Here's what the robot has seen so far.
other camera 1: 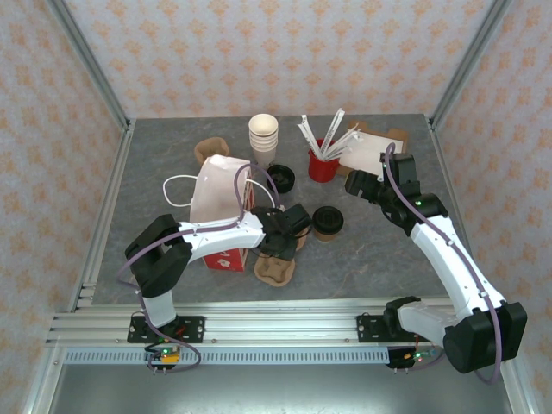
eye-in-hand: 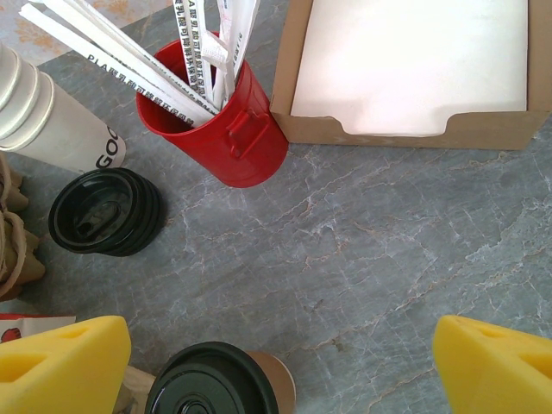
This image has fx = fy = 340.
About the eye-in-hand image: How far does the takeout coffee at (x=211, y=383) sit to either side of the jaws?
Left 0.039 metres

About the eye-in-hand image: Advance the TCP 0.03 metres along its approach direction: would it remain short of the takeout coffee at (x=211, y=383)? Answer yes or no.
Yes

